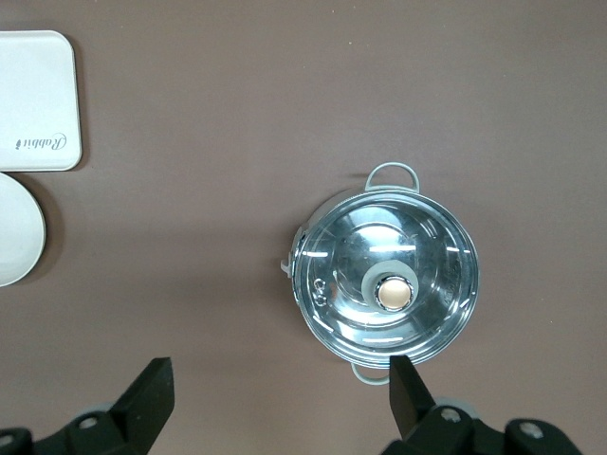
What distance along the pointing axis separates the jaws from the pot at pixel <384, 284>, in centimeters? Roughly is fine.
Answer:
27
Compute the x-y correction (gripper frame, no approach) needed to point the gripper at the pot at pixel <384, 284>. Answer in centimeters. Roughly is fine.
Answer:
11 right / 4 down
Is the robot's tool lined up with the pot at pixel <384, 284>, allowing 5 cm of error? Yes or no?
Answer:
no
